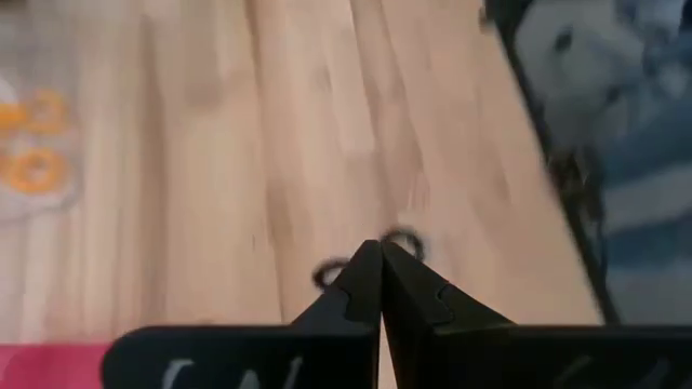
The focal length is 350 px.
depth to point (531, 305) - 37.6 cm
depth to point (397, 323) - 8.2 cm
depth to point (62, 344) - 33.9 cm
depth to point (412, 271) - 8.2 cm
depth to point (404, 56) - 46.6 cm
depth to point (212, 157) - 40.8 cm
